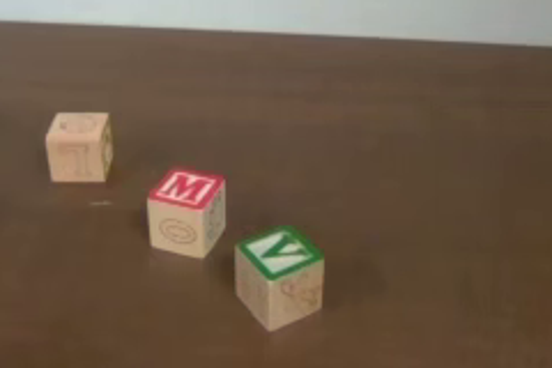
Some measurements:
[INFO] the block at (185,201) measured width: 0.038 m.
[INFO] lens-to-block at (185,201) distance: 0.371 m.
